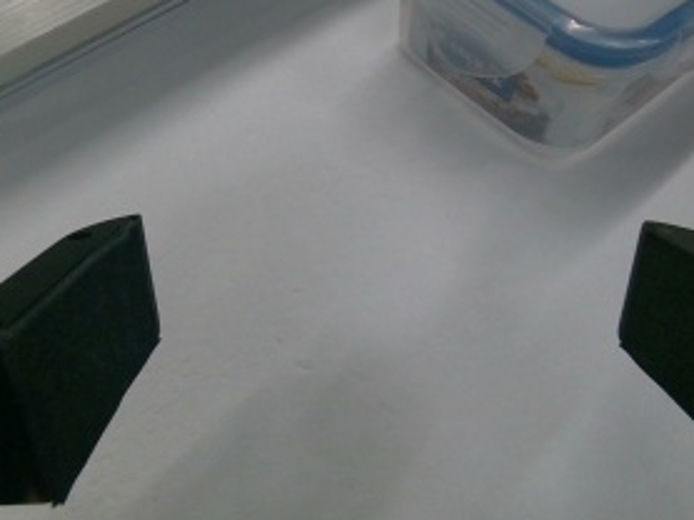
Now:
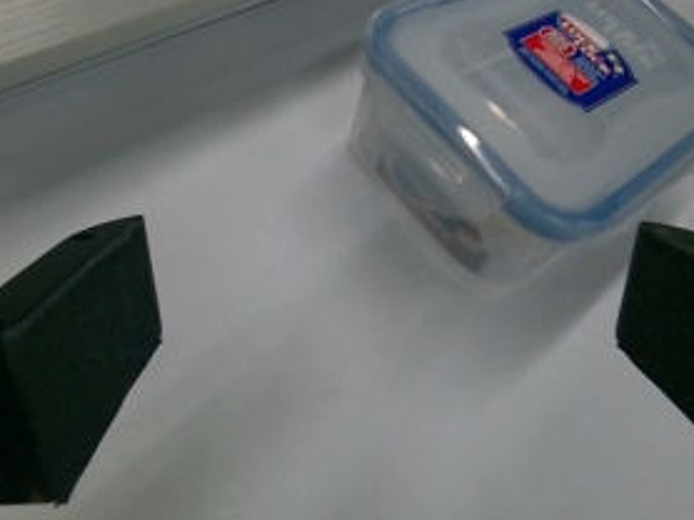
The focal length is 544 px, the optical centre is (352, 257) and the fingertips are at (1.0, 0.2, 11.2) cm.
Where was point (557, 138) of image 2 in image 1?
out of view
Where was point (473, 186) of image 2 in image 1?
[513, 29]
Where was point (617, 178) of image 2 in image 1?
out of view
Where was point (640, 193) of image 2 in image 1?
out of view
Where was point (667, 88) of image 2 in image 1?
out of view
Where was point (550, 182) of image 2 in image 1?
[605, 12]
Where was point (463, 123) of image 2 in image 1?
out of view
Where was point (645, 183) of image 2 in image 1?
out of view
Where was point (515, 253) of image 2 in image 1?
[578, 105]
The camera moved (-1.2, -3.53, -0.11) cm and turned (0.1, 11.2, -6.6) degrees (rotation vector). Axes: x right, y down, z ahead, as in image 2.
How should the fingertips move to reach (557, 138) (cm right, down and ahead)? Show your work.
In image 1: out of view, so can't triangulate
Depth by eye ≈ 15.0 cm
Right of the camera = (x - centre x) × depth / focal length = (557 - 352) × 15.0 / 544 = 5.7 cm
Down from the camera = (y - centre y) × depth / focal length = (138 - 257) × 15.0 / 544 = -3.3 cm
From the fingertips = (right, down, depth) - fingertips = (5.7, -3.3, 15.0) - (1.0, 0.2, 11.2) = (4.7, -3.5, 3.8) cm
Would closing now pinch that exact spot? no
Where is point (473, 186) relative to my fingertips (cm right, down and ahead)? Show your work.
In image 1: (513, 29)
Lens distortion: small
With the camera's turn undone = (513, 29) rotated by (-0.1, -11.2, 6.6) degrees = (426, 53)
Parallax in y = 53 - 186 = -133 px
Pixels from centre = 53 - 257 = -204 px
Depth = (focal length × move down - pixels from centre × move ahead) / parallax = (544 × (-3.53) - (-204) × (-0.11)) / (-133) = (-1920.32 - 22.44) / (-133) = -1942.76 / (-133) = 14.6 cm
Right of the camera = (x - centre x) × depth / focal length = (473 - 352) × 14.6 / 544 = 3.2 cm
Down from the camera = (y - centre y) × depth / focal length = (186 - 257) × 14.6 / 544 = -1.9 cm
From the fingertips = (right, down, depth) - fingertips = (3.2, -1.9, 14.6) - (1.0, 0.2, 11.2) = (2.2, -2.1, 3.4) cm
Would closing now pinch that exact spot? no
